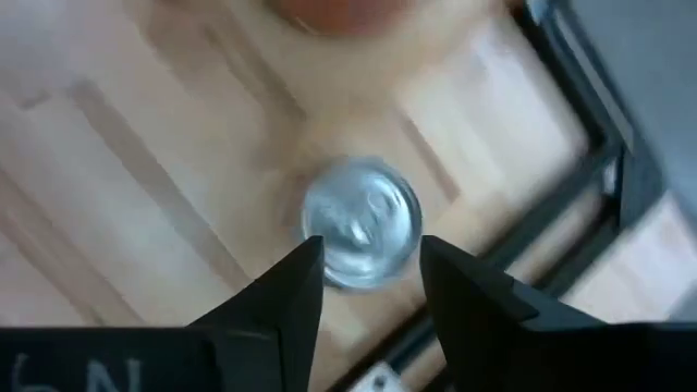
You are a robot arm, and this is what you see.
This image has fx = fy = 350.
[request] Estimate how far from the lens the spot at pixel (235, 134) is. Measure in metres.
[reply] Around 0.256 m.
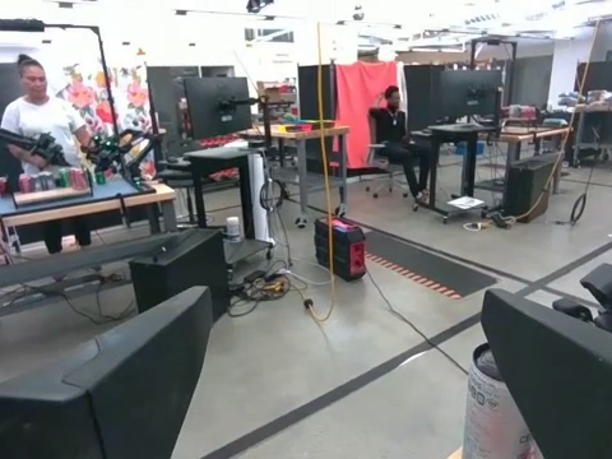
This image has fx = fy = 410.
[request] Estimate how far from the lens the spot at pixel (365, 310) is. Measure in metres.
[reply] Around 2.726 m.
